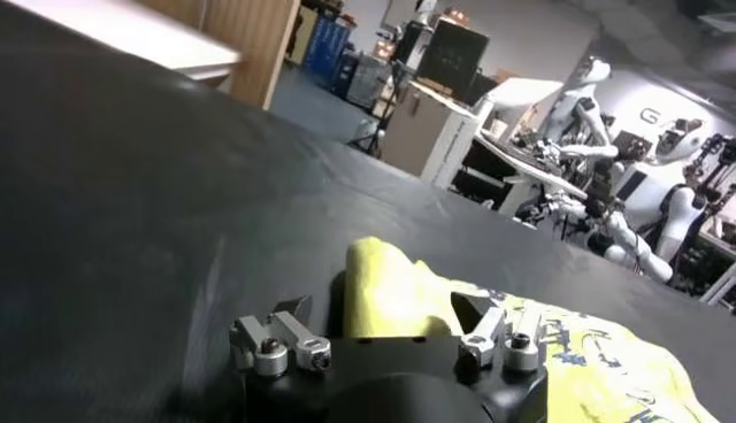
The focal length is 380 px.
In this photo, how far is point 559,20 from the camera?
645.6 centimetres

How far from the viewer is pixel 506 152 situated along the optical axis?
5.094 feet

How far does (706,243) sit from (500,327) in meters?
4.099

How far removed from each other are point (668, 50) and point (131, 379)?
312.50 inches

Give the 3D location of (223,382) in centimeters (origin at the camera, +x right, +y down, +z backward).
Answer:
(-6.6, 7.8, -17.2)

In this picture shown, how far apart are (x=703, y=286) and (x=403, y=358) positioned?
4.524 m

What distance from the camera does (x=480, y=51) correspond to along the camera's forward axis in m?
2.060

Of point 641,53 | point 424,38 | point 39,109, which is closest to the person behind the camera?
point 39,109

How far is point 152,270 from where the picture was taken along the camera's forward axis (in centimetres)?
21.2

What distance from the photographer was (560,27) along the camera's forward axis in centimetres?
647.6

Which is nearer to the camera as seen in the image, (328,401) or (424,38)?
(328,401)

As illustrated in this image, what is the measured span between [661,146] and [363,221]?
2063mm

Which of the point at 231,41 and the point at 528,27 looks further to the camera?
the point at 528,27

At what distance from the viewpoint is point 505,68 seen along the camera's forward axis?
6.996 meters

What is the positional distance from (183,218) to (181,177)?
6.4cm

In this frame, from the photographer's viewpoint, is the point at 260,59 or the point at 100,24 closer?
the point at 100,24

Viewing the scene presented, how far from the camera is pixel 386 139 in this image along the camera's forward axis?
1791mm

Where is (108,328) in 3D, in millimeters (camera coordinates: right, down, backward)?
(-119, 53, -171)

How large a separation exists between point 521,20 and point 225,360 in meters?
7.934

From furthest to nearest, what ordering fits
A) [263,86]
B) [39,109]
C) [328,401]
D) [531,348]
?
[263,86], [39,109], [531,348], [328,401]

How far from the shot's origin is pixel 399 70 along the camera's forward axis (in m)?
3.255

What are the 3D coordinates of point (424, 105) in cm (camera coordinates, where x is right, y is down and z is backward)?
(21.6, -40.7, -143.2)

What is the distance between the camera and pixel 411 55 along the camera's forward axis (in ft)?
10.461
